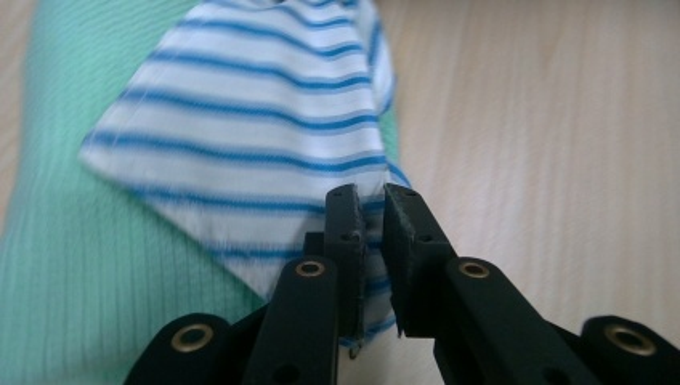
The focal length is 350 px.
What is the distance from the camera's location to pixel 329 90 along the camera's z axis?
0.431ft

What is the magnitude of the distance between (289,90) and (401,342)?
0.097 m

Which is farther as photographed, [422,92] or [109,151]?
[422,92]

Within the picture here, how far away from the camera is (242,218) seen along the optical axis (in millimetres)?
104

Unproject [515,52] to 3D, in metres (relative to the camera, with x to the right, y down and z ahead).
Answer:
(0.081, -0.065, 0.160)

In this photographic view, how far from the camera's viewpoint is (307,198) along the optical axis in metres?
0.110

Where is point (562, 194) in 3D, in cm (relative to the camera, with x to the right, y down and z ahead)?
(8.7, 0.1, 13.6)

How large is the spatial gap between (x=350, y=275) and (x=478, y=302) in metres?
0.027

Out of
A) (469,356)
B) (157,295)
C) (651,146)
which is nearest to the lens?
(469,356)

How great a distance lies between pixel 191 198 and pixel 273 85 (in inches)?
2.06

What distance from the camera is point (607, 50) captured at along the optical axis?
164mm

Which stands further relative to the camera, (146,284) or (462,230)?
(462,230)

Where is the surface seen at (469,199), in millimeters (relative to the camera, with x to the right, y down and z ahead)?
(49, 3, 132)

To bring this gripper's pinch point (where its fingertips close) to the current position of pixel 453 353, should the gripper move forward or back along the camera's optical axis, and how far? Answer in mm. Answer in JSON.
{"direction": "back", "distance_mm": 46}

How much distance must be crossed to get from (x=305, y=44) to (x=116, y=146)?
3.18 inches

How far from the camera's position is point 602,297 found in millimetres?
123

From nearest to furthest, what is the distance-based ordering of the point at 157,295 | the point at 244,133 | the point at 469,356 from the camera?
the point at 469,356
the point at 157,295
the point at 244,133

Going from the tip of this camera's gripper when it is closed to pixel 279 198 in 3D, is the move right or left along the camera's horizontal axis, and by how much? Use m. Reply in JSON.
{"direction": "left", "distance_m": 0.028}

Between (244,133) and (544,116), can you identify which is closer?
(244,133)

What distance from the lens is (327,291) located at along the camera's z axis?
0.211 ft

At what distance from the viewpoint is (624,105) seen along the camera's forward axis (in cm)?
15.4

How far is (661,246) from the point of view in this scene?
0.432 feet

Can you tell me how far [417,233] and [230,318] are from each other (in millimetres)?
56

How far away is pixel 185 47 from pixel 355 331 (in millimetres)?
117

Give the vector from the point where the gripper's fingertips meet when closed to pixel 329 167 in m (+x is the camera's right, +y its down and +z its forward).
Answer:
(-0.013, -0.016, 0.003)

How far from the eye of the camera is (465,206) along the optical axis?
13.1cm

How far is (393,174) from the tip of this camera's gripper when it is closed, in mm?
16
